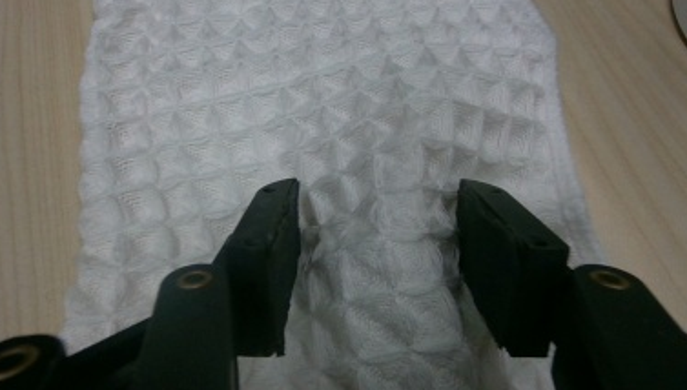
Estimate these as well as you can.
| est. distance the surface at column 536, row 20 to the surface at column 420, row 4 | 4.2 centimeters. |
| cloth pixel | column 323, row 84 |
